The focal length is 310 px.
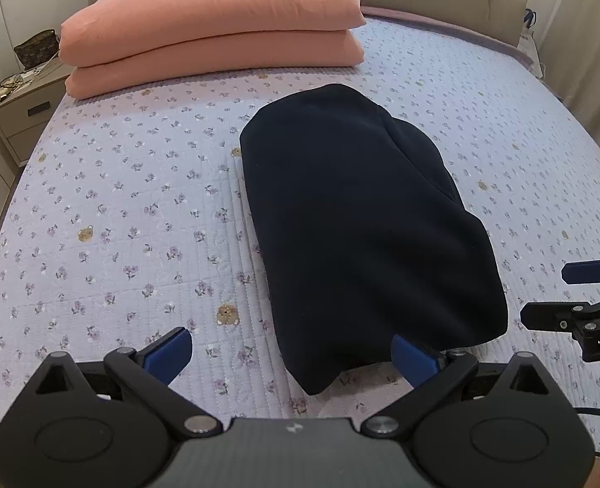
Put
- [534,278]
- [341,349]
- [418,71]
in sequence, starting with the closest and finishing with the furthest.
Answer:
[341,349], [534,278], [418,71]

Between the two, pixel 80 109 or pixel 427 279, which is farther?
pixel 80 109

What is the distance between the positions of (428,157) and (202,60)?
0.46 metres

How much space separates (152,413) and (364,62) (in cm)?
77.3

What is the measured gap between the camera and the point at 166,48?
47.3 cm

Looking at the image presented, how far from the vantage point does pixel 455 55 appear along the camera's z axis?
812mm

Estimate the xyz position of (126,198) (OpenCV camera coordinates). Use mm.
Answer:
(-231, -63, 366)

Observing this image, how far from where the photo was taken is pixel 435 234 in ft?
0.94

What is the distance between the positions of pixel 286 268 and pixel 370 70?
22.57 inches

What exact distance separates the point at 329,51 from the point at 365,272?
51.8cm

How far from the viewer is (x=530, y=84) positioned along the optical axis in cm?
88.0

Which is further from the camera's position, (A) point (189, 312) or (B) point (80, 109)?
(B) point (80, 109)

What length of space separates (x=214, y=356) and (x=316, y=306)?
0.11 meters

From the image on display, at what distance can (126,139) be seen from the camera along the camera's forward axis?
0.43m

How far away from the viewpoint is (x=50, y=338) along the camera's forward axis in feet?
0.83

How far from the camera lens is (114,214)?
1.154 feet

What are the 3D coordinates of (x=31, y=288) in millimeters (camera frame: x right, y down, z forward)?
(-336, 52, 279)

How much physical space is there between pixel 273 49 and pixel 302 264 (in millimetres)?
487

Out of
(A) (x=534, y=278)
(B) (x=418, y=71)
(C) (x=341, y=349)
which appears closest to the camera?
(C) (x=341, y=349)

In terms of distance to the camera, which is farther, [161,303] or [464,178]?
[464,178]

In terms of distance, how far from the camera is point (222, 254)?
0.34 meters

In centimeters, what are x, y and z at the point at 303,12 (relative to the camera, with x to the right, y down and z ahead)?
(0.9, -44.7, 48.0)

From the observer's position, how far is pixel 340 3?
18.93 inches
